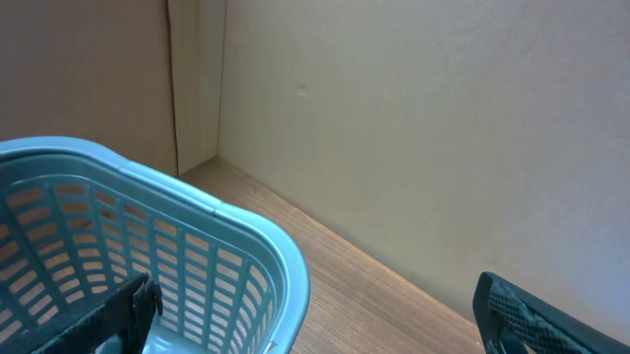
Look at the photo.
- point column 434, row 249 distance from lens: 57 centimetres
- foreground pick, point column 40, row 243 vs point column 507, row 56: point column 40, row 243
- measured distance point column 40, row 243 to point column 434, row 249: 55 centimetres
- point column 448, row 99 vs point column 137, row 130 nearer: point column 448, row 99
